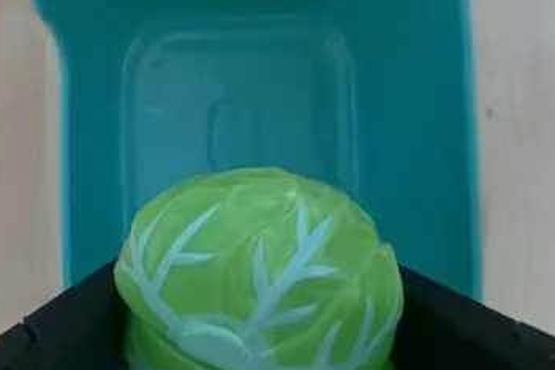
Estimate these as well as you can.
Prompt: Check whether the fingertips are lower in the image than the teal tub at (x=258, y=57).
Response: Yes.

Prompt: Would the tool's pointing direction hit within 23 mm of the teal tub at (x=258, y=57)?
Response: No.

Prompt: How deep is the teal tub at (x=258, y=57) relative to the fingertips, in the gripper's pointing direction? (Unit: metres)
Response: 0.085

